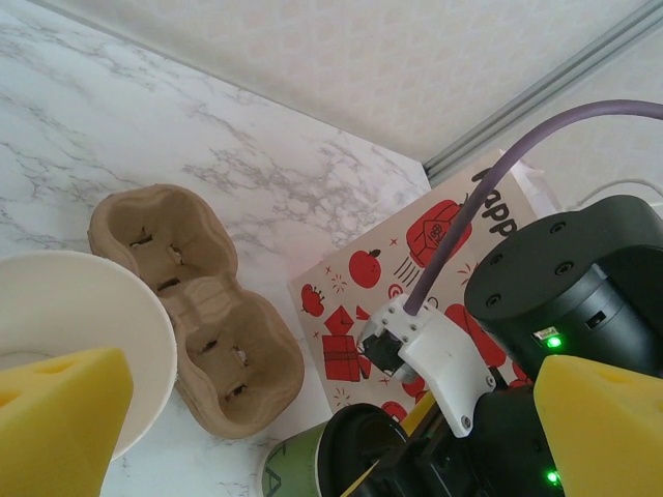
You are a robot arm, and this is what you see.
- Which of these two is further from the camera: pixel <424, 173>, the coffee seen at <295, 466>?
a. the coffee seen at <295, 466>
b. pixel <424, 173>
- b
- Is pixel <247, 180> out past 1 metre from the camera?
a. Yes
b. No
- b
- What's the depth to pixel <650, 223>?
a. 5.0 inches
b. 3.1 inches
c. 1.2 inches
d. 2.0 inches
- a
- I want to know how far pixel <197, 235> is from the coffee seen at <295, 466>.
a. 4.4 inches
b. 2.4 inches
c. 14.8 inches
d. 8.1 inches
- d
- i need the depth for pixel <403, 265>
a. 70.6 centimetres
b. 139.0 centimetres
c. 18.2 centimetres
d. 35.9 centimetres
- d
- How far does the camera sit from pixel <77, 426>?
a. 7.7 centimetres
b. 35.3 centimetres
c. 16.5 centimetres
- a
